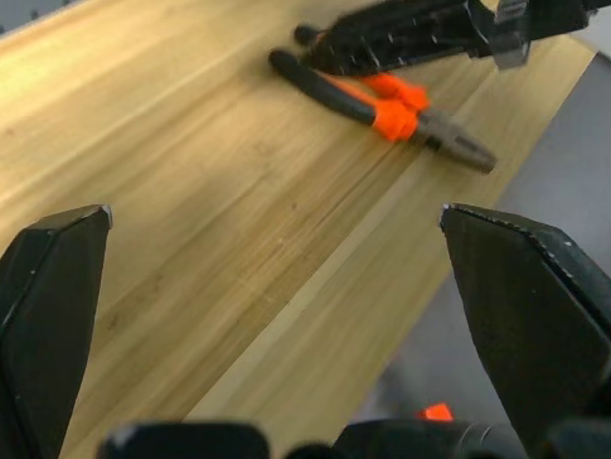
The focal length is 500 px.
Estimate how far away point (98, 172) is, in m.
0.270
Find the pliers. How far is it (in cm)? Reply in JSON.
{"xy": [403, 116], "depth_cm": 30.7}
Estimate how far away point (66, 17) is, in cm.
32.7
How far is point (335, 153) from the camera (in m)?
0.307
